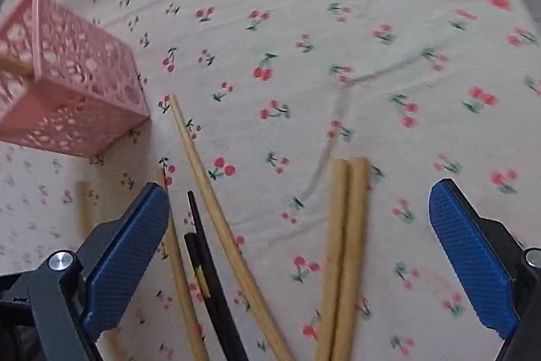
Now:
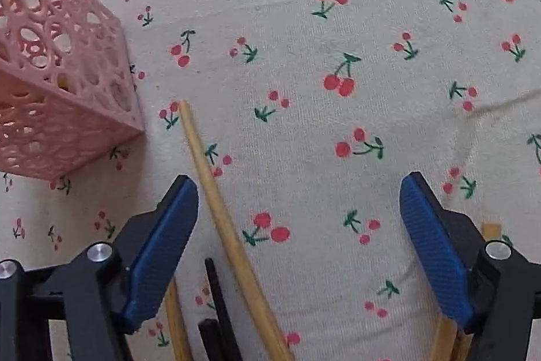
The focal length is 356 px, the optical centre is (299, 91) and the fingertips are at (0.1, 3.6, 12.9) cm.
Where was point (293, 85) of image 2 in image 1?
[235, 77]
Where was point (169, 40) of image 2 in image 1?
[161, 55]
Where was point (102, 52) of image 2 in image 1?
[117, 68]
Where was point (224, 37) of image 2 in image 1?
[194, 50]
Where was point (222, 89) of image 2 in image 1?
[194, 84]
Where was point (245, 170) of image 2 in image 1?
[209, 133]
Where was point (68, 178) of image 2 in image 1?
[101, 155]
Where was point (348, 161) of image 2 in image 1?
[268, 121]
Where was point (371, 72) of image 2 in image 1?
[282, 63]
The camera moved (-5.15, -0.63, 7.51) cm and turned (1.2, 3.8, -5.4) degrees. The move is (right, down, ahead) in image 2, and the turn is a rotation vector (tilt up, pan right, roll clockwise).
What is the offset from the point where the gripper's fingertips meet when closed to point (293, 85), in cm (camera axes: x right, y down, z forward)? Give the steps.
In image 1: (235, 77)
Lens distortion: small
With the camera's turn undone = (235, 77) rotated by (-1.2, -3.8, 5.4) degrees = (212, 77)
Shift in x = 212 - 293 = -81 px
Pixels from centre = 212 - 299 = -87 px
Depth = (focal length * move right - pixels from centre * move ahead) / shift = (356 * (-5.15) - (-87) * 7.51) / (-81) = (-1833.4 - (-653.37)) / (-81) = -1180.03 / (-81) = 14.6 cm
Right of the camera = (x - centre x) * depth / focal length = (293 - 299) * 14.6 / 356 = -0.2 cm
Down from the camera = (y - centre y) * depth / focal length = (85 - 91) * 14.6 / 356 = -0.2 cm
From the fingertips = (right, down, depth) - fingertips = (-0.2, -0.2, 14.6) - (0.1, 3.6, 12.9) = (-0.3, -3.8, 1.7) cm
Would closing now pinch that exact spot? no
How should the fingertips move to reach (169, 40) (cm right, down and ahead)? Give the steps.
In image 1: (161, 55)
Lens distortion: too large to triangulate
Estimated depth: about 16.4 cm
Right of the camera: about -6.3 cm
Down from the camera: about -2.5 cm
From the fingertips = (right, down, depth) - fingertips = (-6.3, -2.5, 16.4) - (0.1, 3.6, 12.9) = (-6.4, -6.1, 3.5) cm
Would closing now pinch that exact spot? no
